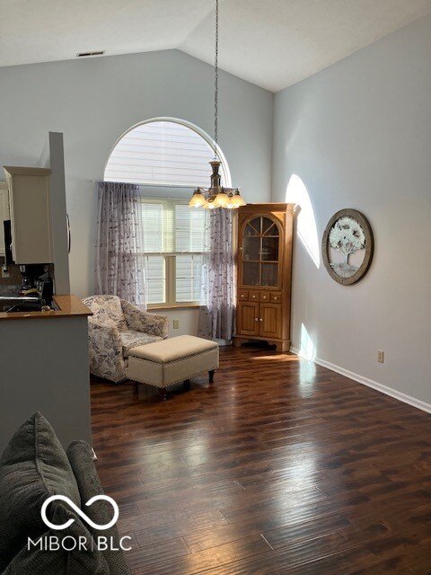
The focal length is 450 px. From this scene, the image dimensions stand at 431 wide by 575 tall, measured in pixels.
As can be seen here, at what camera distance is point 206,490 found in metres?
2.71

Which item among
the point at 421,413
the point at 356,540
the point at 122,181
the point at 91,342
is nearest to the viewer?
the point at 356,540

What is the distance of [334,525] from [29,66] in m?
5.22

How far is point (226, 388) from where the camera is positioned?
4.53m

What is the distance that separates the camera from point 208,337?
6105 mm

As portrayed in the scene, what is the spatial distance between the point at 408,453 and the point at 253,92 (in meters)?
4.90

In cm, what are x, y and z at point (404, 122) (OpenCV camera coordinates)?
(174, -152, 411)

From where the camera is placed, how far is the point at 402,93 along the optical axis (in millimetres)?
4121

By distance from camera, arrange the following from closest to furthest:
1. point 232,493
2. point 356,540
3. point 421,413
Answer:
point 356,540, point 232,493, point 421,413

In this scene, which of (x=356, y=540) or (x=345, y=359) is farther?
(x=345, y=359)

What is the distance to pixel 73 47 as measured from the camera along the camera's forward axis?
4590 mm

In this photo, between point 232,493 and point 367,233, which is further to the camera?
point 367,233

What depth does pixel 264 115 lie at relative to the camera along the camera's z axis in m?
6.20

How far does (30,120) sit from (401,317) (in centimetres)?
444

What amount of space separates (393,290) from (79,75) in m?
4.20

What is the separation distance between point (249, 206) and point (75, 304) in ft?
11.0

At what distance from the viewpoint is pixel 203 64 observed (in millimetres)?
5770

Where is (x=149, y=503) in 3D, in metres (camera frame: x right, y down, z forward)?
(-0.38, 1.25, 2.57)

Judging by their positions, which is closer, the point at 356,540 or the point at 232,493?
the point at 356,540

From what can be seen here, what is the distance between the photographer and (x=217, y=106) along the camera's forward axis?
5887mm

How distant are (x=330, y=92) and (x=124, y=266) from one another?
315 cm

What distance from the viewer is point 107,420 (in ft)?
12.2

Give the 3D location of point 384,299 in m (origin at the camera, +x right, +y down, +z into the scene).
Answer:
(1.68, 0.12, 4.41)
